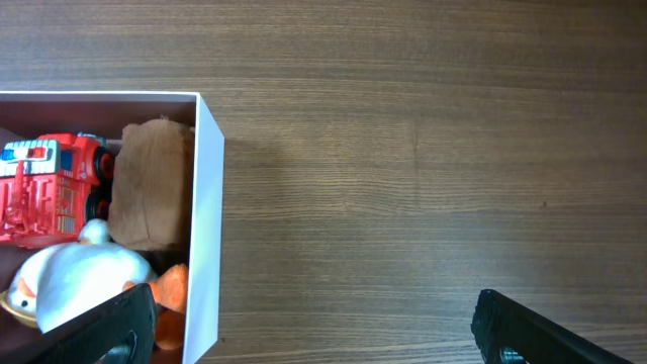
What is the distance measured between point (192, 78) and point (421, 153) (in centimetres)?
25.2

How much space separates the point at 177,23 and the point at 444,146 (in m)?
0.32

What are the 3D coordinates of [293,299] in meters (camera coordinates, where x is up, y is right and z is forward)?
(-0.108, -0.024, 0.297)

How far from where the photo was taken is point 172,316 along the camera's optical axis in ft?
0.77

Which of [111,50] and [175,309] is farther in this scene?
[111,50]

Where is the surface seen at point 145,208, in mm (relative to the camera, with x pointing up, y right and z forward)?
(-20, -126, 235)

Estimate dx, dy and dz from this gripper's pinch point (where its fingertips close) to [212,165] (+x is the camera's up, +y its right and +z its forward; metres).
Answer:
(0.048, -0.088, 0.173)

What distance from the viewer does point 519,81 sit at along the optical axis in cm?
37.3

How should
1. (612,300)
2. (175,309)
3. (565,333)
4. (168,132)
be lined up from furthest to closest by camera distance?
(612,300) → (168,132) → (175,309) → (565,333)

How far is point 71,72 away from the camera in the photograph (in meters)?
0.34

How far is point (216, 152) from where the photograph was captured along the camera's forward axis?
0.28 metres

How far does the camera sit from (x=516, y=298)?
31.2cm

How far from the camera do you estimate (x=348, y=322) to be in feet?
0.97

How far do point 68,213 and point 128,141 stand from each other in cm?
7.2

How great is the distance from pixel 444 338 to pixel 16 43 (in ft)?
1.70

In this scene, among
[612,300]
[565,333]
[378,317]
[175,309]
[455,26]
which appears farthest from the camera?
[455,26]

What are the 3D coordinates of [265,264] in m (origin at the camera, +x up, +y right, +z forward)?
(-0.077, -0.051, 0.303)

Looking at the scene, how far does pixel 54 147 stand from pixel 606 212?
51.4 centimetres

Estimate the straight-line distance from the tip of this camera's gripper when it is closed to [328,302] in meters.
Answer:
0.22

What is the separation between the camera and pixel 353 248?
313 mm

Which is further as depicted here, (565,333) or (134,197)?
(134,197)

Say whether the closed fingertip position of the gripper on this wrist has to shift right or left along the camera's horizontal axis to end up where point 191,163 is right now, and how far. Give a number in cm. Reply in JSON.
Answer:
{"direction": "left", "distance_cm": 10.0}

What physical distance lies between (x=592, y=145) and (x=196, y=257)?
1.375 feet

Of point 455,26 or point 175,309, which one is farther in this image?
point 455,26

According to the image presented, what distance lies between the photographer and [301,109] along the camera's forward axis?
34.4cm

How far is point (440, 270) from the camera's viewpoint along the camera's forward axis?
1.029 ft

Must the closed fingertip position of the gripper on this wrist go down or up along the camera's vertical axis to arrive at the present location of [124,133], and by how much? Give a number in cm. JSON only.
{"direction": "up", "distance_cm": 7.0}
